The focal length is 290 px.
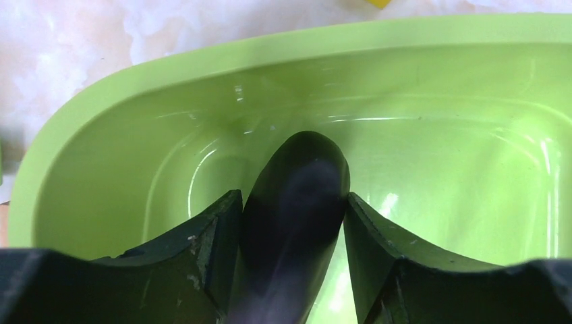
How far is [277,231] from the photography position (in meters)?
0.12

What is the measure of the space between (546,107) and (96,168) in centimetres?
20.0

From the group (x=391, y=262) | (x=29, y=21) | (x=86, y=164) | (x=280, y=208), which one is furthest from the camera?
(x=29, y=21)

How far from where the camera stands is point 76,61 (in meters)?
0.16

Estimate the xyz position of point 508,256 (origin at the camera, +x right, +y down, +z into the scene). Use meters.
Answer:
(0.134, 0.058, 0.177)

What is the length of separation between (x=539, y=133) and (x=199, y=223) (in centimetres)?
18.1

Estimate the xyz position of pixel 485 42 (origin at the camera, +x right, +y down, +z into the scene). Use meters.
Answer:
(0.056, -0.034, 0.082)

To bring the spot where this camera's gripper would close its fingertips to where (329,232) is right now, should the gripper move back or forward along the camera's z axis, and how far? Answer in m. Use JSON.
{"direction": "back", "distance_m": 0.026}

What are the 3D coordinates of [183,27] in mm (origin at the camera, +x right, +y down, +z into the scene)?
(-58, -72, 156)

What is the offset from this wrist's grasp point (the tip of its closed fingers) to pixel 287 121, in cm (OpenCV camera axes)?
(-0.2, -4.1, 0.5)

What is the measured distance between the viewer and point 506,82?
0.397 ft

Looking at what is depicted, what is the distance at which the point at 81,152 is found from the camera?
0.09m

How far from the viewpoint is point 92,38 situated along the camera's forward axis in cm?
15.5

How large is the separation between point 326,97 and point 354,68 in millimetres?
40

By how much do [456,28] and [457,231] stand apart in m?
0.13

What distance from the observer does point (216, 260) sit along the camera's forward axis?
99 mm

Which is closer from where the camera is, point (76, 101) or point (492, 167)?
point (76, 101)

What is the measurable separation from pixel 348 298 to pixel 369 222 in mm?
103

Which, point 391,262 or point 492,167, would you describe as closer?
point 391,262

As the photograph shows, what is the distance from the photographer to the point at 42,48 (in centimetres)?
15.5

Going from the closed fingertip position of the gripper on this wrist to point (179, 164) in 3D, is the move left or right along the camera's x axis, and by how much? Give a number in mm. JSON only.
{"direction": "left", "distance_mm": 57}

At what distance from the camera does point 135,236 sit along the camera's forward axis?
136 mm

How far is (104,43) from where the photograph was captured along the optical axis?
0.16m

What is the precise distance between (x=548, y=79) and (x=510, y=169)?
0.236 feet

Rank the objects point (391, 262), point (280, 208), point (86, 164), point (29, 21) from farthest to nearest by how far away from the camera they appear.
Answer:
point (29, 21) > point (280, 208) > point (86, 164) > point (391, 262)

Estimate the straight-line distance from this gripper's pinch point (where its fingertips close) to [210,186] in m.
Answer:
0.05

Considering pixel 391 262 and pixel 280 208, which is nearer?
pixel 391 262
